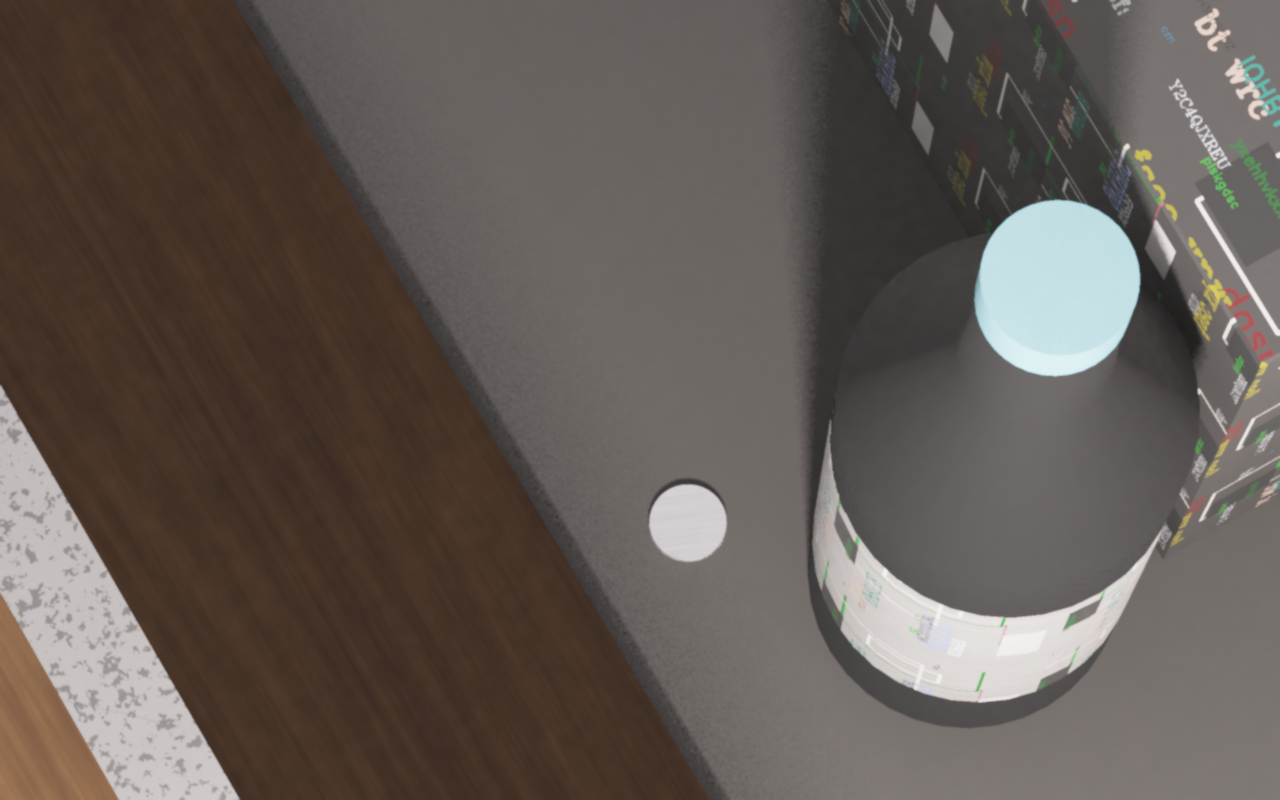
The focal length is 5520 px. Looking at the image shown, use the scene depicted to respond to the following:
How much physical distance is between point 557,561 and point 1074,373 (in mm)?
1003

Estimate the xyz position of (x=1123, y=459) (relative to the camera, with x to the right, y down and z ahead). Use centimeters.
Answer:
(9.8, 1.2, 111.8)

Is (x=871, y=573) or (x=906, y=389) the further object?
(x=871, y=573)

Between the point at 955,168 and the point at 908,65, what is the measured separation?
0.029m

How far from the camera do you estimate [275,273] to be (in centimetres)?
207.3

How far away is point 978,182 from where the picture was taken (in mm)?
1301

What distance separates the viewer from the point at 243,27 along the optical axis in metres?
2.094

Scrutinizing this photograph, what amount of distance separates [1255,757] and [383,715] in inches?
29.76

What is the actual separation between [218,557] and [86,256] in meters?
0.126

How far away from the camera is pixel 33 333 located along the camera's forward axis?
2.068 metres

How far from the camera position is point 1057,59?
3.782 feet

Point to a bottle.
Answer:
(999,468)

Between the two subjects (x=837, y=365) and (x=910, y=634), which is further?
(x=837, y=365)

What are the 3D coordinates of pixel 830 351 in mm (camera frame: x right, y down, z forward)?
(46, -12, 1343)

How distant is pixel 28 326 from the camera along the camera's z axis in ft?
6.787

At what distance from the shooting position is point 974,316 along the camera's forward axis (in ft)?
3.489

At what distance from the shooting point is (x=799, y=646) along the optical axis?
132.7cm

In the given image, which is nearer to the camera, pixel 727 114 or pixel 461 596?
pixel 727 114
